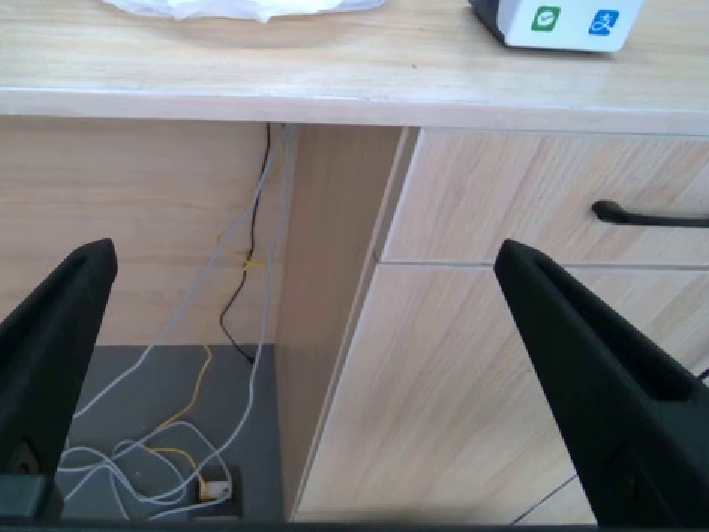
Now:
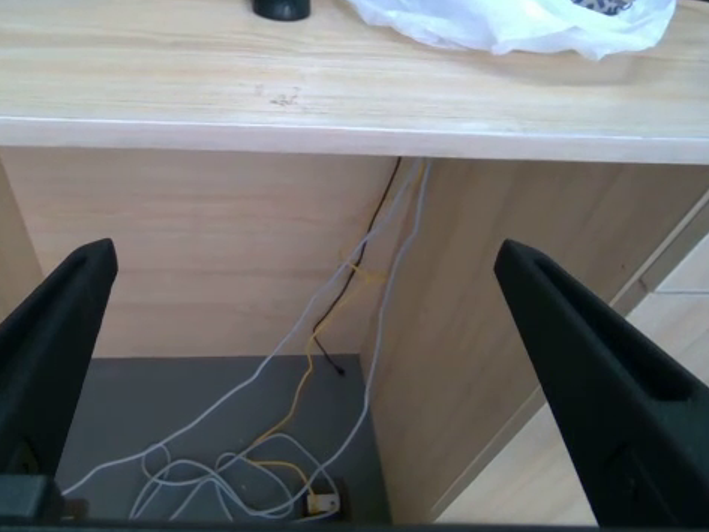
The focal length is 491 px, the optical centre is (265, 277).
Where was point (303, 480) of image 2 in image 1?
[193, 466]
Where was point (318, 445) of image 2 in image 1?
[215, 433]
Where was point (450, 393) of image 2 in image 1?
[303, 378]
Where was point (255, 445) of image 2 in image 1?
[155, 433]
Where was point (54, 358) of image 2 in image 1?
on the gripper
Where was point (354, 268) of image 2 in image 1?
[248, 256]
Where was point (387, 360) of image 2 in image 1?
[282, 348]
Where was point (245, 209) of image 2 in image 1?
[124, 194]
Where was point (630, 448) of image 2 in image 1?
on the gripper
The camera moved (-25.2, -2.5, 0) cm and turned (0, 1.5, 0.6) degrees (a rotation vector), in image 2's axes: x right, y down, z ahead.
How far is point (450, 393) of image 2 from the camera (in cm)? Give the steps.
In image 1: (303, 378)
Lens distortion: small
Without the rotation = (303, 378) rotated by (0, -1.5, -0.6) degrees = (291, 377)
Shift in x = 291 - 450 = -159 px
Pixels from centre = 291 - 265 = 26 px
Depth = (focal length * move right - pixels from centre * move ahead) / shift = (491 * (-25.2) - 26 * 0) / (-159) = (-12373.2 - 0) / (-159) = -12373.2 / (-159) = 77.8 cm
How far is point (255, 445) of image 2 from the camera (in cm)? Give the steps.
In image 1: (155, 433)
Lens distortion: small
Without the rotation = (155, 433) rotated by (0, -1.5, -0.6) degrees = (143, 435)
Shift in x = 143 - 255 = -112 px
Pixels from centre = 143 - 265 = -122 px
Depth = (focal length * move right - pixels from centre * move ahead) / shift = (491 * (-25.2) - (-122) * 0) / (-112) = (-12373.2 - 0) / (-112) = -12373.2 / (-112) = 110.5 cm
